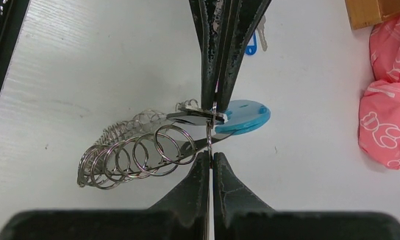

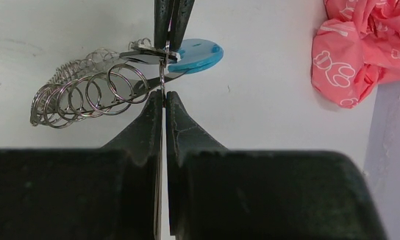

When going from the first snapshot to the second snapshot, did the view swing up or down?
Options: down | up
down
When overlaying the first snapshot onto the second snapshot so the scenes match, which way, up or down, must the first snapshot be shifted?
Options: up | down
up
